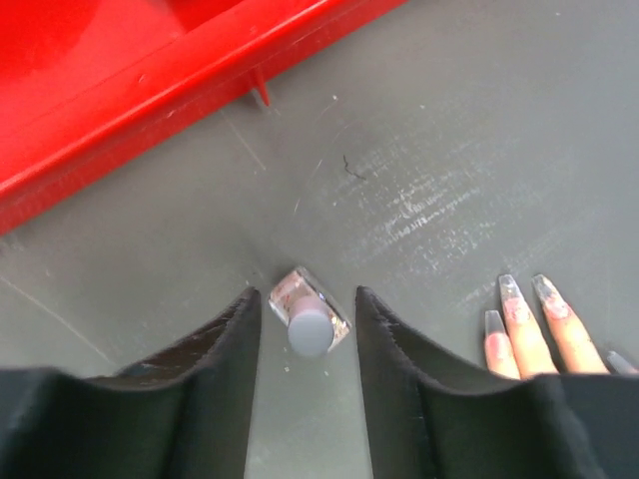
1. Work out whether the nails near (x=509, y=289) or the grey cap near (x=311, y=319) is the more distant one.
It would be the nails.
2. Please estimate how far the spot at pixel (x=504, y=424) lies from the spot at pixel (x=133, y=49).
Close to 0.217 metres.
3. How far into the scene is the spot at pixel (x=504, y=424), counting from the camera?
Its depth is about 0.039 metres.
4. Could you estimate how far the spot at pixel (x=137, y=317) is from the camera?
Approximately 0.194 metres.
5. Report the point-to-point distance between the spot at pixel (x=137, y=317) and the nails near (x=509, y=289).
It's about 0.185 metres.
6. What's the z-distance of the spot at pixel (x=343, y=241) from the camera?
Estimated at 0.195 metres.
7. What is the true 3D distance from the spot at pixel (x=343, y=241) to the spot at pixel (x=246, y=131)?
Around 0.073 metres.
